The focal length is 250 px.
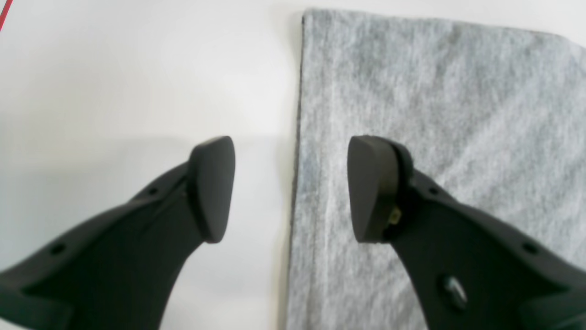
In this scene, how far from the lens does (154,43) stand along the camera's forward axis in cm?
16.5

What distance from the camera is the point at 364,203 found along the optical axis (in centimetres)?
8.9

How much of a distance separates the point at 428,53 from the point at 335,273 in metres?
0.15

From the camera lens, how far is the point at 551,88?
155 millimetres

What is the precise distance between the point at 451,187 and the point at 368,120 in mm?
64

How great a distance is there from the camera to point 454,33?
15.8cm

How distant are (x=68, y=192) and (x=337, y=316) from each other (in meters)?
0.18

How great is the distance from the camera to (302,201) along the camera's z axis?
14.9cm

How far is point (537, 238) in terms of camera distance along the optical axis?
0.479ft

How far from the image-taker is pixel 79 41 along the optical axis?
0.547 feet

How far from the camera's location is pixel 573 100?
0.15 metres

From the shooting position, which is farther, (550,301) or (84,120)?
(84,120)

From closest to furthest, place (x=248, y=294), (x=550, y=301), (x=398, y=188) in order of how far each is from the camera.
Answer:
(x=550, y=301), (x=398, y=188), (x=248, y=294)

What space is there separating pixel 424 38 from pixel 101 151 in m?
0.22

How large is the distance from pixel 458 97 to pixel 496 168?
0.163 feet

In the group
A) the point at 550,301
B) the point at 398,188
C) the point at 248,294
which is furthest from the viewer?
the point at 248,294

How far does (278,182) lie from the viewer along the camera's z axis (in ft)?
0.50

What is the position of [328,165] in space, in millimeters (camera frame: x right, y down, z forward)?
(19, -2, 152)

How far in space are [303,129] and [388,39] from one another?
80mm

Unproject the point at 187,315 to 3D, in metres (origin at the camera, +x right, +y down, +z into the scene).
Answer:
(-0.064, 0.086, 0.144)

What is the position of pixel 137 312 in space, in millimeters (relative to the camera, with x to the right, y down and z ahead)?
(-42, 38, 65)

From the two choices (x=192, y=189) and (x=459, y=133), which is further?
(x=459, y=133)
